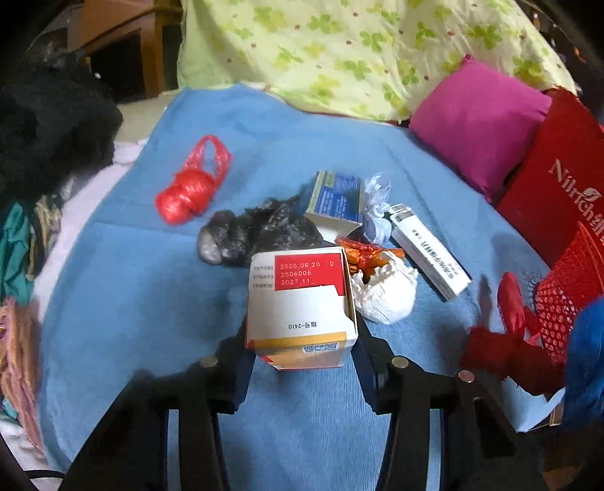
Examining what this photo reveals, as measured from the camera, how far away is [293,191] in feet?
0.988

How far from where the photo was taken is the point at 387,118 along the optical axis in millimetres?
656

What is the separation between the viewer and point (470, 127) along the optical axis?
342 millimetres

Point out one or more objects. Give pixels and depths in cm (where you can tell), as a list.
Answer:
- blue box (336, 201): 23.9 cm
- green flowered quilt (340, 49)
- black bag (256, 232)
- blue cloth (151, 287): 19.5 cm
- red paper bag (559, 181)
- red knotted bag (190, 189): 22.8 cm

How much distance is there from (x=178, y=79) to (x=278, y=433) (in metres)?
1.098

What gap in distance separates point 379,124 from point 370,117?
0.345ft

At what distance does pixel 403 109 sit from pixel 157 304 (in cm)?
90.7

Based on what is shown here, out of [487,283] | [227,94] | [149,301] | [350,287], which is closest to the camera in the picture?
[350,287]

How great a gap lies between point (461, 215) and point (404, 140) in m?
0.313

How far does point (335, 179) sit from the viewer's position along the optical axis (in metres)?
0.263

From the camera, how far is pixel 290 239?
0.661ft

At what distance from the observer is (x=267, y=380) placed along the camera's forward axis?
0.158m

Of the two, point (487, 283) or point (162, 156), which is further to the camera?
point (162, 156)

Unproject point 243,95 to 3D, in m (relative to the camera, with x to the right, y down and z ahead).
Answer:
(-0.138, -0.391, 0.441)

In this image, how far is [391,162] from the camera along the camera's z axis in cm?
37.9

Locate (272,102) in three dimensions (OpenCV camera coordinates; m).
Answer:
(-0.072, -0.389, 0.477)

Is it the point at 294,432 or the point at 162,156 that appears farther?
the point at 162,156

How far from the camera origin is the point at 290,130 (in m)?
0.447
